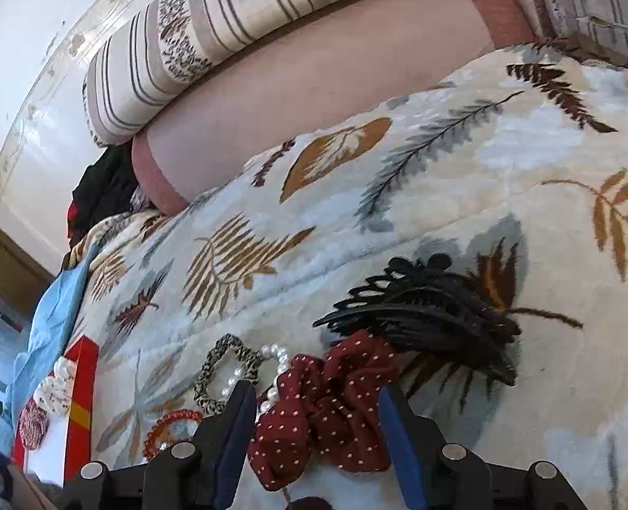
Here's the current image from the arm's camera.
Input: Tell me the distance from the viewpoint to the maroon dotted scrunchie @ (x=322, y=430). (Unit: mm) Reply in plain English.
Output: About 126 mm from the camera.
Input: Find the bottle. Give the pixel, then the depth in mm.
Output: No bottle in view, so I can't say.
